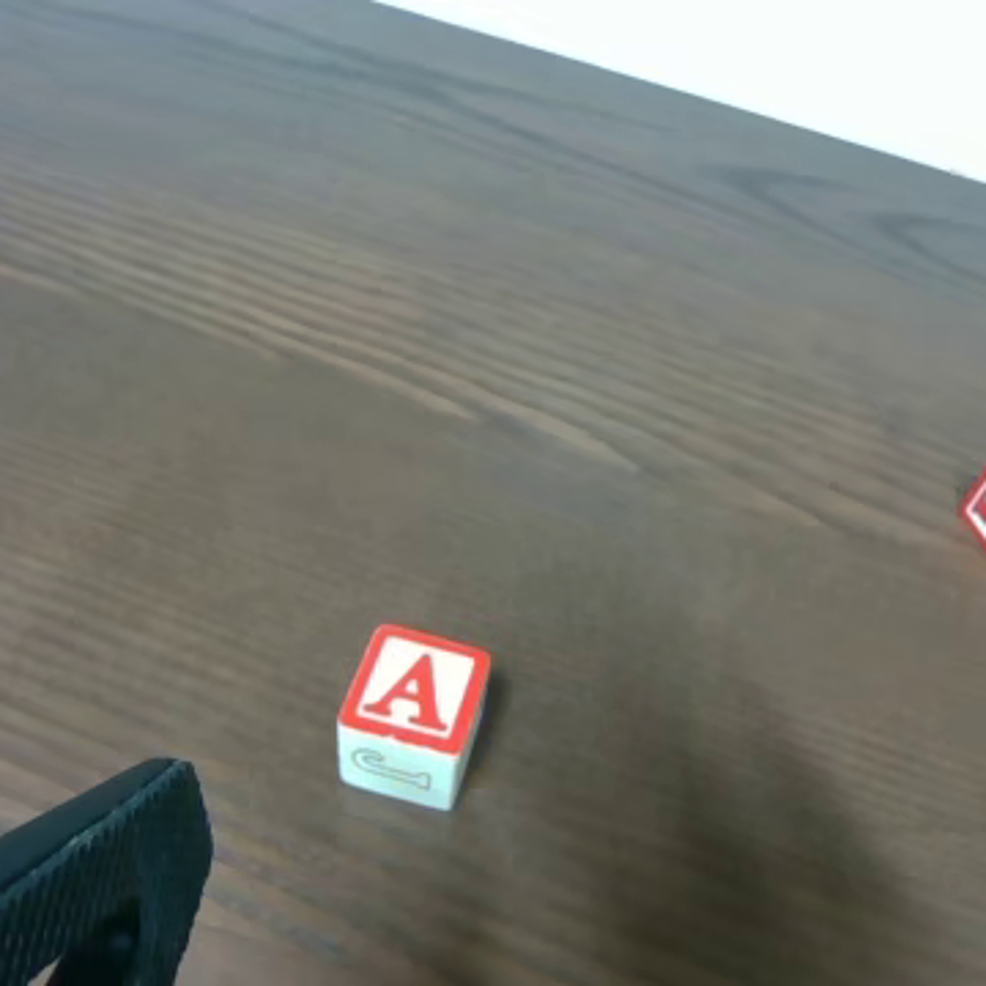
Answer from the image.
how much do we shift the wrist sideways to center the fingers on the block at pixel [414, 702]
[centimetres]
4.5cm to the left
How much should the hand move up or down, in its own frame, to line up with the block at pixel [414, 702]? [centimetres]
6.6cm down
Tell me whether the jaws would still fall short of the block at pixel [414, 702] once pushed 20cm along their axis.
No
